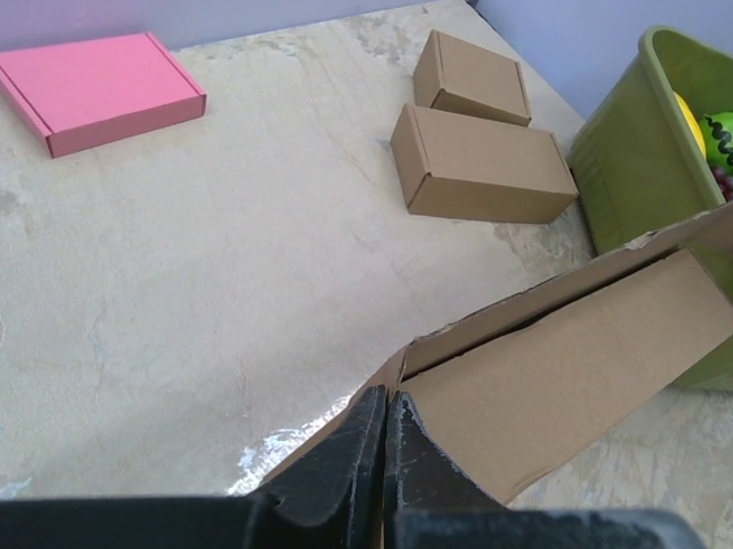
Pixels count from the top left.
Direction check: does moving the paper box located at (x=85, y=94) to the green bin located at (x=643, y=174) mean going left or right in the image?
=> Right.
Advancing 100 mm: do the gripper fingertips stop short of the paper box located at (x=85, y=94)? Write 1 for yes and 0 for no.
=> 1
